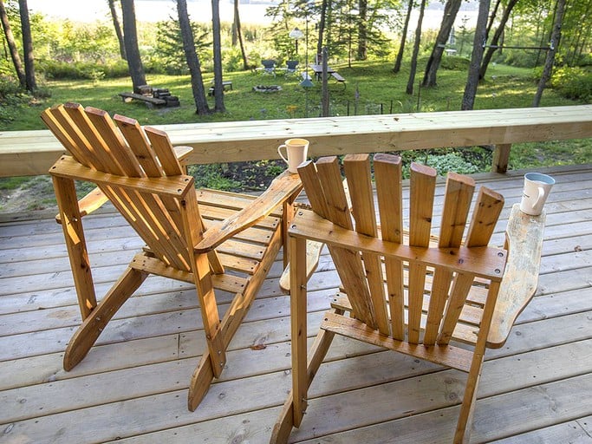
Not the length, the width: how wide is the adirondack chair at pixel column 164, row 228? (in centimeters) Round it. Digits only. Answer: 74
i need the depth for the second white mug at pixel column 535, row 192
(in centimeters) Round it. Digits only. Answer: 142
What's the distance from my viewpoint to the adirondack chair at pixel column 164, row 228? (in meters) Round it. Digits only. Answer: 1.38
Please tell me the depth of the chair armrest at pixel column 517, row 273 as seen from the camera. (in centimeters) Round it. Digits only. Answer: 126
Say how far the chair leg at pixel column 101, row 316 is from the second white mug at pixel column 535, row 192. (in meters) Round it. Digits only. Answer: 1.27
